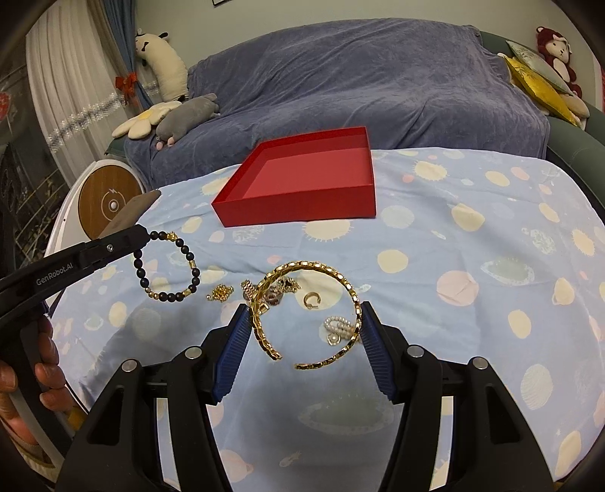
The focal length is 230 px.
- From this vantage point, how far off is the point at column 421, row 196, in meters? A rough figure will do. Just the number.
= 0.30
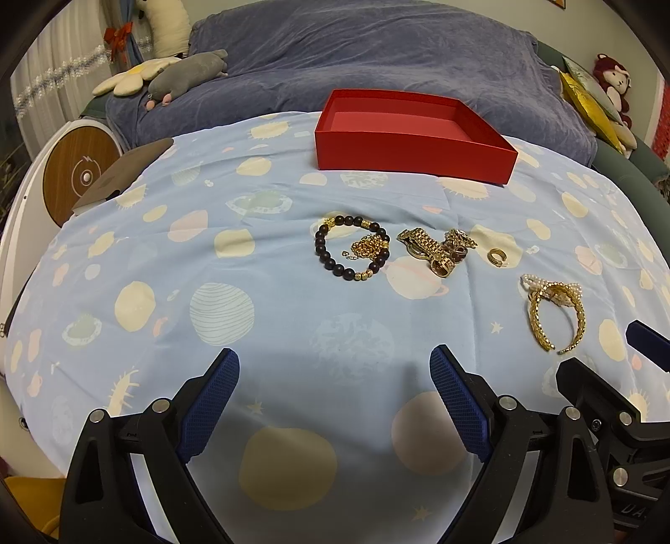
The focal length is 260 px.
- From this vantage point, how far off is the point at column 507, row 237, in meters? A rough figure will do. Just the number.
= 0.20
